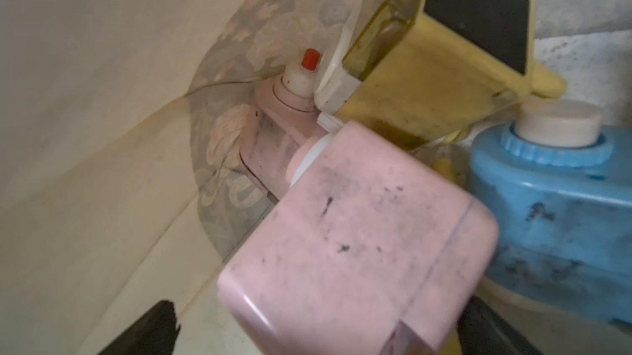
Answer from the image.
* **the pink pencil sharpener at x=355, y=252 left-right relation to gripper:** right
